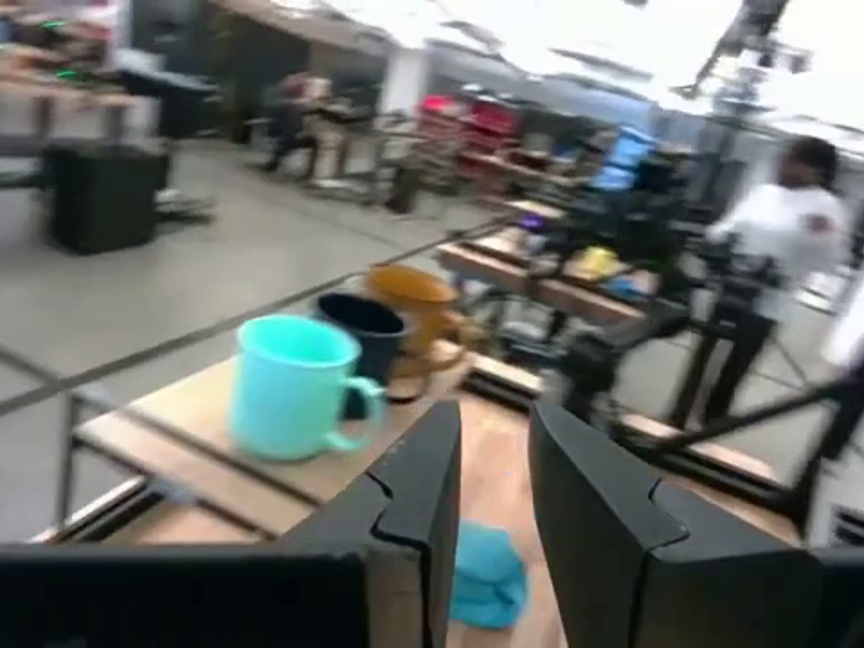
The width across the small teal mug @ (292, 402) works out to 107 millimeters.
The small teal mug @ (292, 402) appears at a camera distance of 414 millimeters.
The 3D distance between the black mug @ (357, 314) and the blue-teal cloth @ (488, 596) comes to 299 millimeters.
